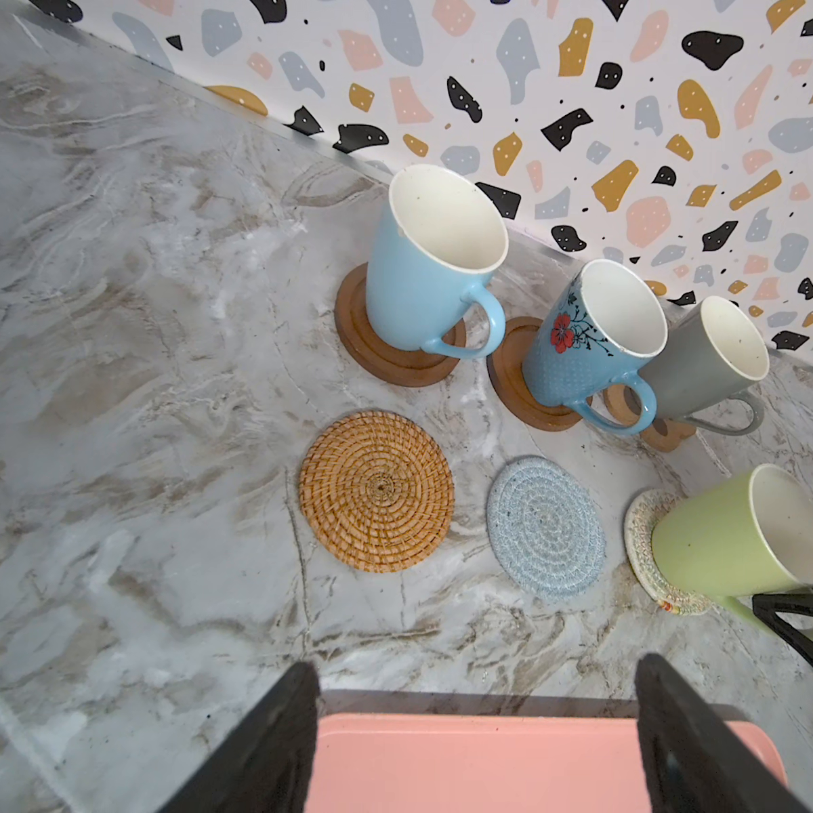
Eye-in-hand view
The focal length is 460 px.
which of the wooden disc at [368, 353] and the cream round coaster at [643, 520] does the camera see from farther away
The cream round coaster.

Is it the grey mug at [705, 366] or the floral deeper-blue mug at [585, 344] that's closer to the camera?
The floral deeper-blue mug.

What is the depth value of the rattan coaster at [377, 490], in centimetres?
31.0 centimetres.

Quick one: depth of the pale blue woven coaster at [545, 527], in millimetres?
357 millimetres.

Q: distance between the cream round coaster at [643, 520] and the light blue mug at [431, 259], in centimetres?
27.7 centimetres.

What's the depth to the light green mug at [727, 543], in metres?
0.326 metres.

